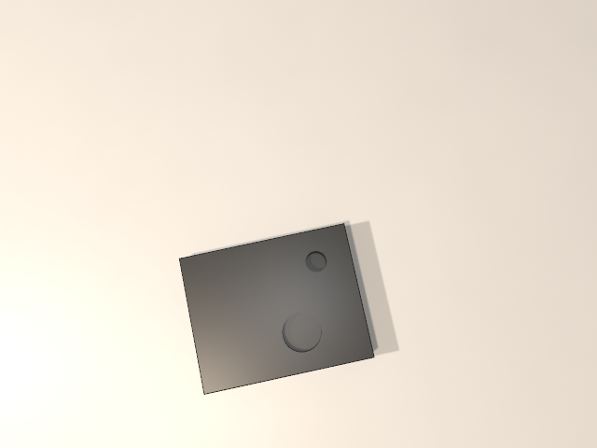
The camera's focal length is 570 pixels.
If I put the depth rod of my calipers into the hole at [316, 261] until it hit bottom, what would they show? 0.5 inches
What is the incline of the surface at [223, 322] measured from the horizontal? 0°
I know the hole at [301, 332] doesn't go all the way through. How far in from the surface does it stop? 0.2 inches
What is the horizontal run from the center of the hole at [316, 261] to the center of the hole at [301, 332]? 1.3 inches
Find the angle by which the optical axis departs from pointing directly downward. 8°
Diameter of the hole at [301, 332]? 0.7 inches
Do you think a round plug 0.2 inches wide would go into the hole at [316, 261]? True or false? true
